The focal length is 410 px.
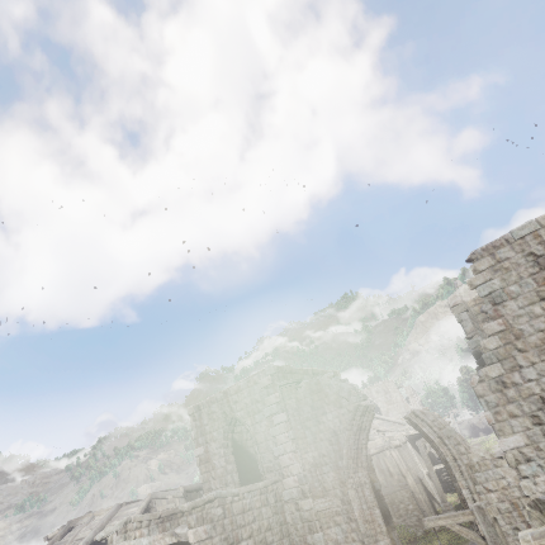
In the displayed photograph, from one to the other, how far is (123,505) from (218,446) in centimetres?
1106

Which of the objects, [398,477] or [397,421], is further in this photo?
[397,421]

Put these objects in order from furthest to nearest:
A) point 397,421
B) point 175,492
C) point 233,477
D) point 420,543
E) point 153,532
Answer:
point 397,421, point 175,492, point 420,543, point 233,477, point 153,532

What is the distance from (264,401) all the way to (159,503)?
12.0 metres

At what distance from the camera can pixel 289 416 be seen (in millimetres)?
17003

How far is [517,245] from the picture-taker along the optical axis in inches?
544

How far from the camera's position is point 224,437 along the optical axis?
61.2ft

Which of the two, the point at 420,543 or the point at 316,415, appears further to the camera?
the point at 420,543

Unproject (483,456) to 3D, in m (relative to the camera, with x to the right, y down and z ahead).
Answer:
(6.62, 5.89, 12.89)

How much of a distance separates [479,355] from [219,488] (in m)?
12.8

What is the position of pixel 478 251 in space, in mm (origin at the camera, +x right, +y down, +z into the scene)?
(7028, -633, 14471)

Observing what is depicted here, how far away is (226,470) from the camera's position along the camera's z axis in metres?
18.2

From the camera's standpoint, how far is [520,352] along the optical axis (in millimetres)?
12978

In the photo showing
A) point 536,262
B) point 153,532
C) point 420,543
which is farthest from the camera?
point 420,543

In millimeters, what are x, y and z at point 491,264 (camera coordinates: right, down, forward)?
(7268, -191, 14089)

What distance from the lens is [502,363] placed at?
13.2 meters

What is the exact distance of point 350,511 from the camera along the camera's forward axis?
1478 centimetres

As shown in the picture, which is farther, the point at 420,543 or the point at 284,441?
the point at 420,543

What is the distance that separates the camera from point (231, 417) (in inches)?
736

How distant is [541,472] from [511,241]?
23.3ft

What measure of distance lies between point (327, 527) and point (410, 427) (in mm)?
20582

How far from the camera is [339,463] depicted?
15.5 m

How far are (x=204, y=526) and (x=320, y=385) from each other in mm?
6869
